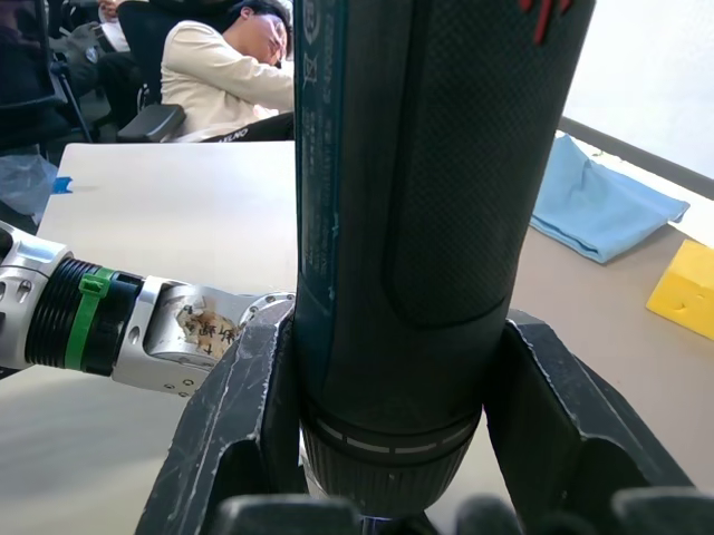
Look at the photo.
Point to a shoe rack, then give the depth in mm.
I'd need a view that shows the shoe rack, and this one doesn't.
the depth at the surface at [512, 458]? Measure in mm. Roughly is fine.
About 74 millimeters
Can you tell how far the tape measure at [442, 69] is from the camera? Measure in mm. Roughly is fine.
I'd need a view that shows the tape measure, and this one doesn't.
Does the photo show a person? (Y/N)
Y
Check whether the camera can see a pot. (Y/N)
N
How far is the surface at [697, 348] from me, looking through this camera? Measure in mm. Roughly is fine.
About 404 millimeters
